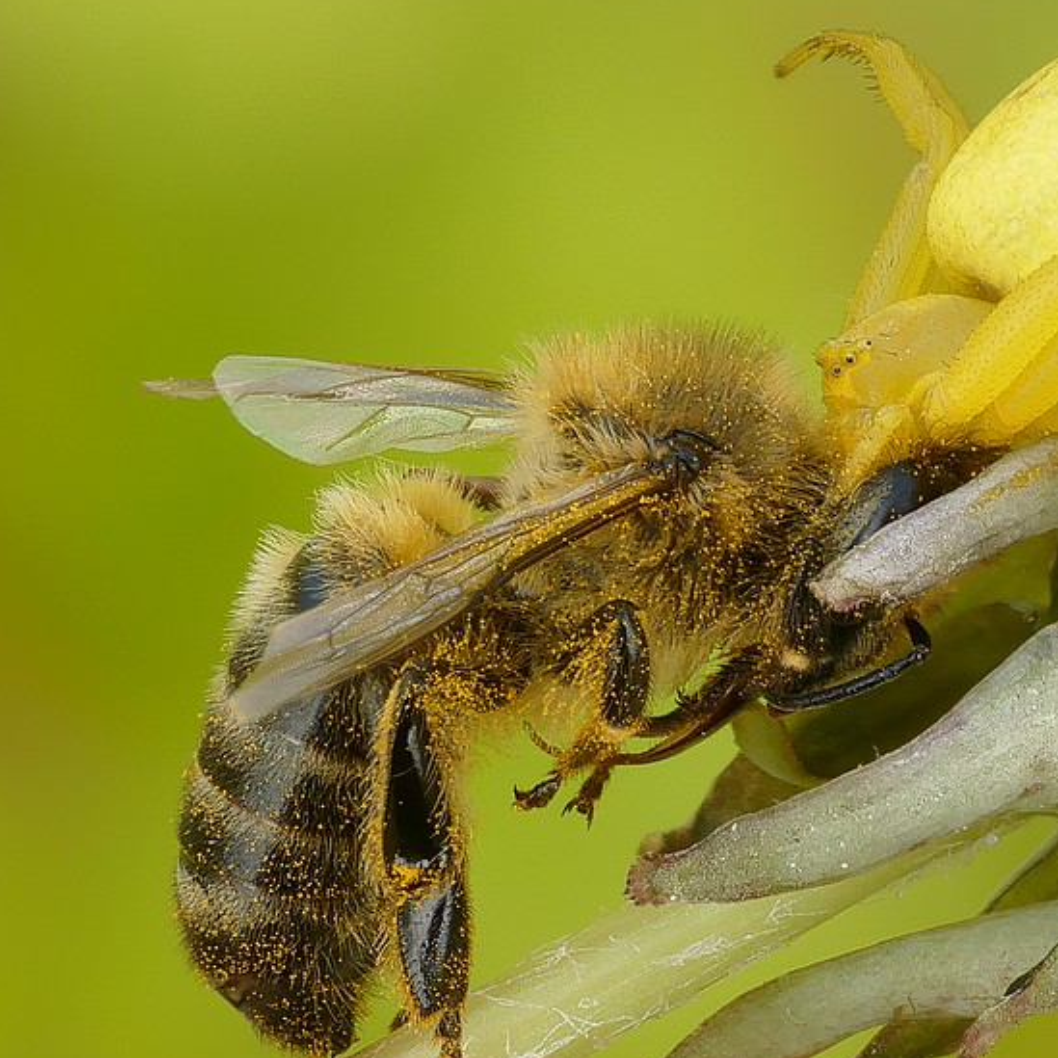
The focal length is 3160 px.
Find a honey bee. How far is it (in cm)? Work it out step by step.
Pixel: (498, 638)
Endpoints: (185, 933), (787, 372)
Apparent size = √((787 − 185)² + (933 − 372)²) = 823 px
Actual size ≈ 1.4 cm
Distance from the camera = focal length × actual size / apparent size = 3160 × 1.4 / 823 = 5.4 cm
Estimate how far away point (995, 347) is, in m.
0.052
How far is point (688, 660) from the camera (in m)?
0.054
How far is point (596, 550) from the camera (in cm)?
5.3
